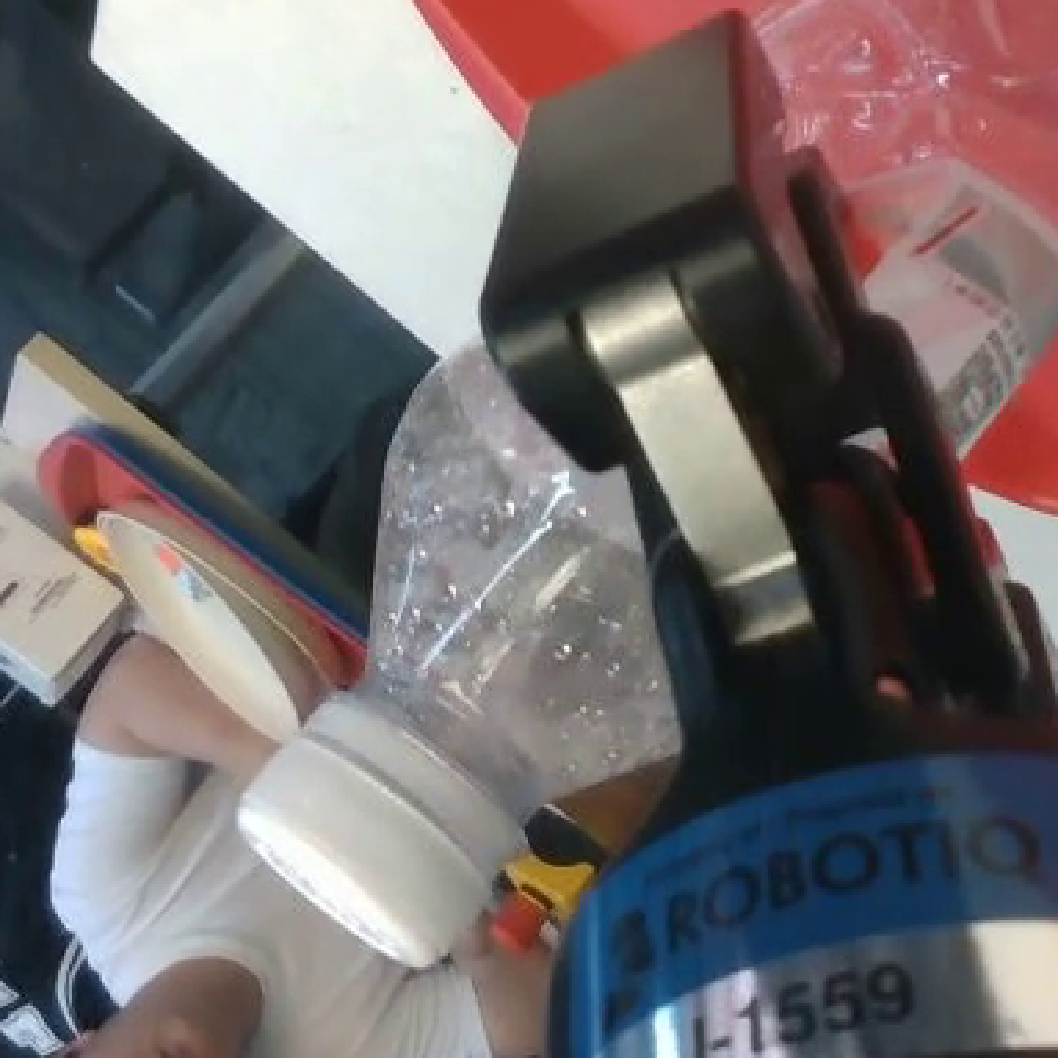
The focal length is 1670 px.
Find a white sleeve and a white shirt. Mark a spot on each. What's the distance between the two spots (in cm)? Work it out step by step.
White sleeve: pixel (125, 802), depth ~ 178.7 cm
White shirt: pixel (156, 885), depth ~ 183.4 cm
Difference in the image plane ~ 10.0 cm
Depth difference = 183.4 - 178.7 = 4.7 cm
Distance = sqrt(difference in the image plane**2 + depth difference**2) = sqrt(10.0**2 + 4.7**2) = 11.0 cm
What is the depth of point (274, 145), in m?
0.590
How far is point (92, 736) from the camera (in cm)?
176.7
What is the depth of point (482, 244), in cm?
55.8
